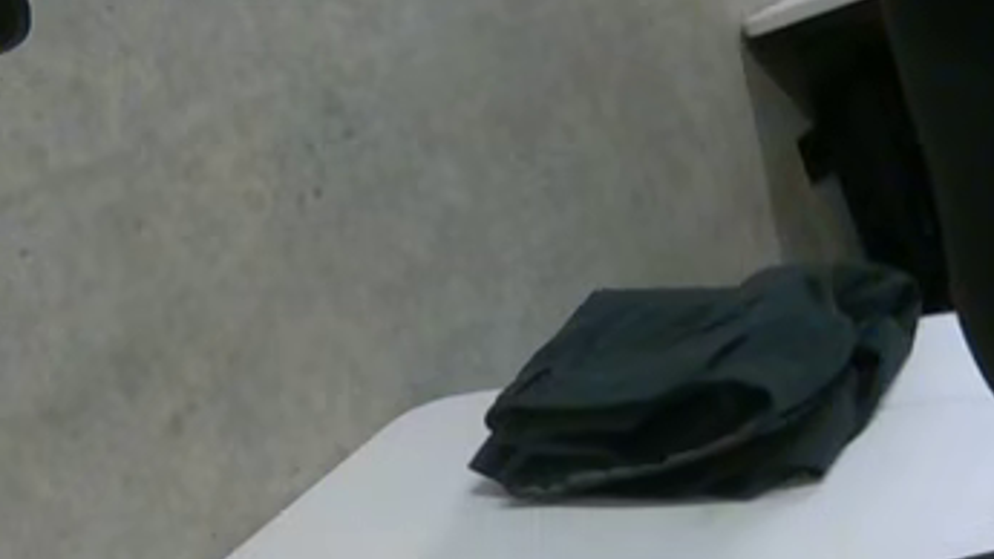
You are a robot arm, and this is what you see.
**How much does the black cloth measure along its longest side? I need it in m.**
~0.233 meters.

